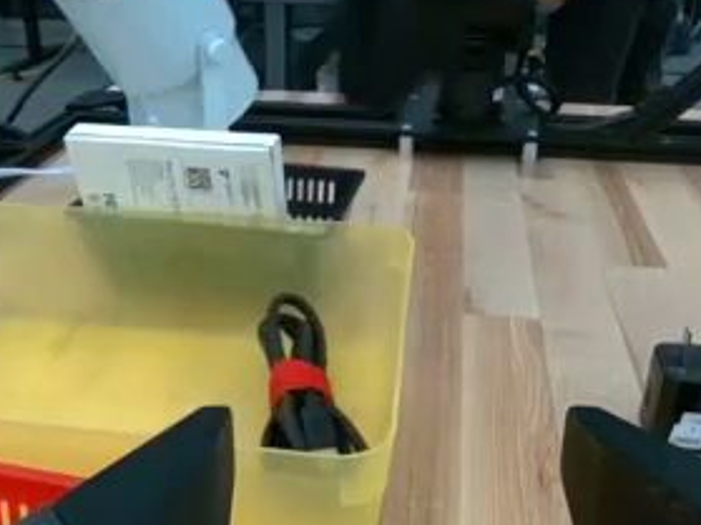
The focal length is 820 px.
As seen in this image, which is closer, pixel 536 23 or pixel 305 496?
pixel 305 496

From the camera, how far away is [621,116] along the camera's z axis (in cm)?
76.3

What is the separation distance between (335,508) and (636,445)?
18.5 cm

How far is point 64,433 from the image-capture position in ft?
0.839

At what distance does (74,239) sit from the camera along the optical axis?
0.438 metres

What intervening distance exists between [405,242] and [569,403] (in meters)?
0.111

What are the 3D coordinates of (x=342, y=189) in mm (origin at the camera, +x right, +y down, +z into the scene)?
(-5, -47, 535)

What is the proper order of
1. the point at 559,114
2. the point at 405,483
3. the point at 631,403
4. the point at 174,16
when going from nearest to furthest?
the point at 405,483 < the point at 631,403 < the point at 174,16 < the point at 559,114

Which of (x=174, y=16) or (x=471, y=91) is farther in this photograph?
(x=471, y=91)

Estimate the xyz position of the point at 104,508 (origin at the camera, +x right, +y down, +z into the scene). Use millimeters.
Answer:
(-23, 23, 74)

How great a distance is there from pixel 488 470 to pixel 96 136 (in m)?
0.262

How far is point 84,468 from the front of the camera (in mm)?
255

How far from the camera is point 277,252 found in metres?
0.427

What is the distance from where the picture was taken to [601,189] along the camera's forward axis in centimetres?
66.8

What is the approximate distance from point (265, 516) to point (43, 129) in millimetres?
581

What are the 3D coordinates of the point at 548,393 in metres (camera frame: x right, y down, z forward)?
(0.097, 0.065, 0.401)

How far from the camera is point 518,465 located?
349mm

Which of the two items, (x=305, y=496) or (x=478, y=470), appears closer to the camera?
(x=305, y=496)

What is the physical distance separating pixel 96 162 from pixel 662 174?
487mm

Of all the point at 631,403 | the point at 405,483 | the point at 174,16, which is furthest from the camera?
the point at 174,16

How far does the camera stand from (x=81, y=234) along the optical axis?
1.430ft

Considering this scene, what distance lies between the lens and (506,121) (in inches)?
29.14

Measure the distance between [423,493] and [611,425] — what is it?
0.246 meters
